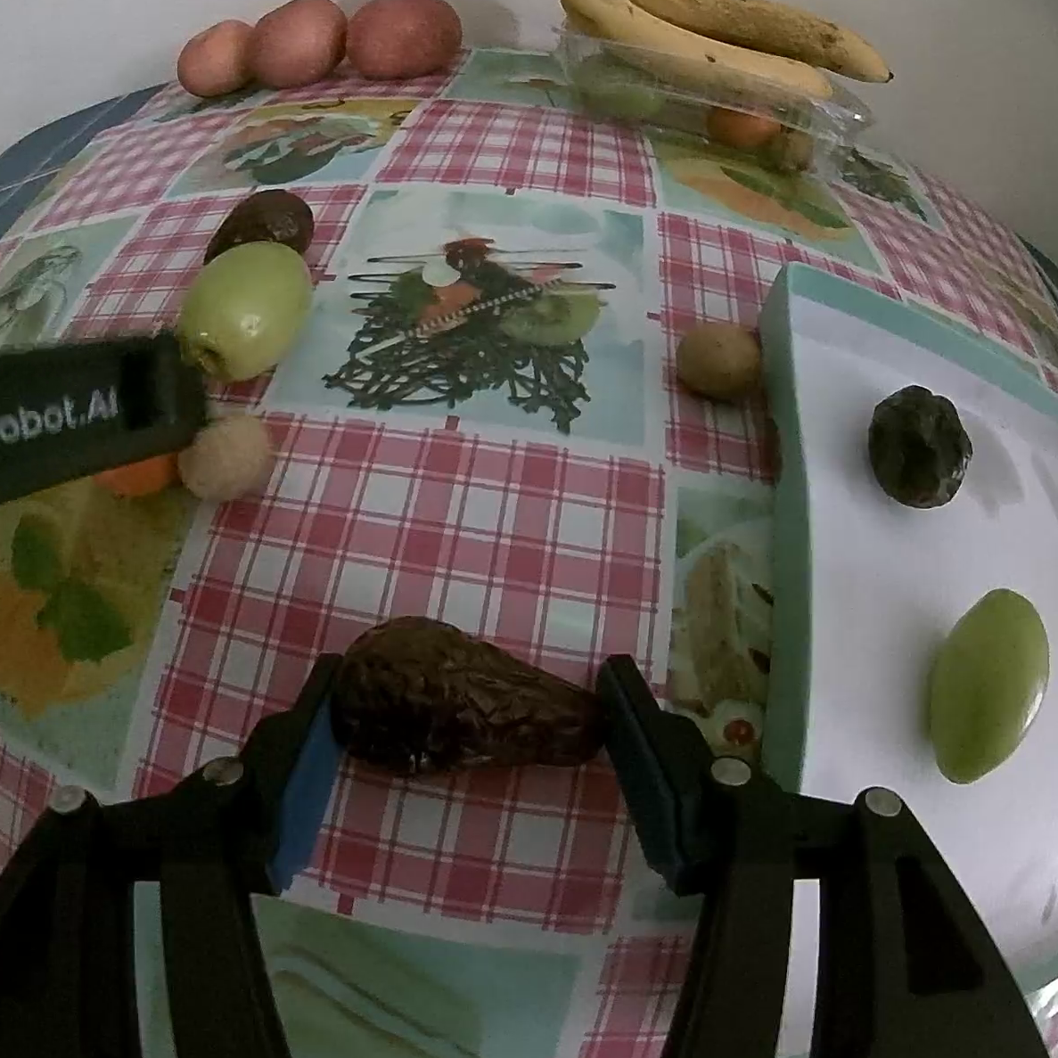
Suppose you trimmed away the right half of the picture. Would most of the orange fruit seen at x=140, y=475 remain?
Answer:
yes
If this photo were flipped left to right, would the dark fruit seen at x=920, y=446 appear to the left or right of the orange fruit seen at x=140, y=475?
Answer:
left
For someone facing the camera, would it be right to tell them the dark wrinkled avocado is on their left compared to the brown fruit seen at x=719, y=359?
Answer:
no
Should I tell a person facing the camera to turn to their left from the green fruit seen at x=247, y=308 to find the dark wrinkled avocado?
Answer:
yes
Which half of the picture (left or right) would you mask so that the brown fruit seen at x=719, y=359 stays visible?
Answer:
left
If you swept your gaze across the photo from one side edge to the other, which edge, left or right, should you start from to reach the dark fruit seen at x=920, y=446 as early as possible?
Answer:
right
